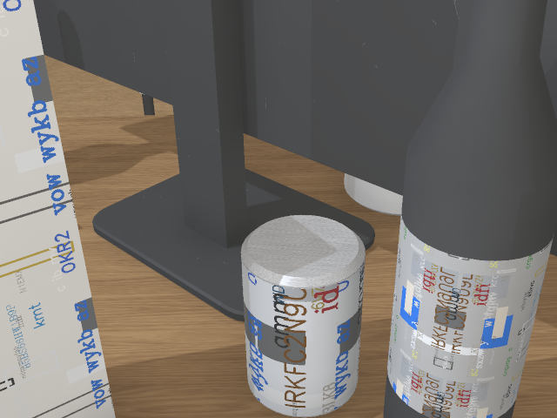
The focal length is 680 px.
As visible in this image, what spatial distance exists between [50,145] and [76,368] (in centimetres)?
14.0

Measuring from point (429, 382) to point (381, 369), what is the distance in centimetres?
10.2

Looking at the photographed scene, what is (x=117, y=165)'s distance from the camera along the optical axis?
0.739 metres

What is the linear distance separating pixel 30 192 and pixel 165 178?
0.377m

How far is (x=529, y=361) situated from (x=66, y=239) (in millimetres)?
320

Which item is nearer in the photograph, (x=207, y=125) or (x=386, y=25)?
(x=386, y=25)

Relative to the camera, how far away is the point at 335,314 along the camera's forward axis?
0.393m

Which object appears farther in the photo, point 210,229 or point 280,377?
point 210,229

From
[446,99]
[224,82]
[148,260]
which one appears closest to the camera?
[446,99]

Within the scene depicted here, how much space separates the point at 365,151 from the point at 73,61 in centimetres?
36.3

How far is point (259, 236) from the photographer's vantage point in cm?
41.4

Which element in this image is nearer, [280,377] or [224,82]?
[280,377]

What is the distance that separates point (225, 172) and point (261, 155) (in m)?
0.210

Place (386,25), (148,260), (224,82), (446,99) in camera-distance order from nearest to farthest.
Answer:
(446,99) < (386,25) < (224,82) < (148,260)

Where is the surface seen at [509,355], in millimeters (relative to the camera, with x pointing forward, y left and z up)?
(356, -120, -76)

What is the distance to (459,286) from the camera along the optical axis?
1.087 feet

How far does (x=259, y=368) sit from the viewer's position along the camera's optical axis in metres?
0.424

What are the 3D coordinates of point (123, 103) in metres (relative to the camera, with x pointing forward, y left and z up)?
(2.880, 0.653, 0.445)

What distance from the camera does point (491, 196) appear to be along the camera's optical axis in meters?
0.303

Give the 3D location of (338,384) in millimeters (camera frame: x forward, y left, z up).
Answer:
(424, -37, -108)

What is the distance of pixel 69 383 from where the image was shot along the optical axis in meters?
0.398

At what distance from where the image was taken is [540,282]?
0.343 metres

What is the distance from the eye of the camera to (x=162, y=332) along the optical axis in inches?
19.93
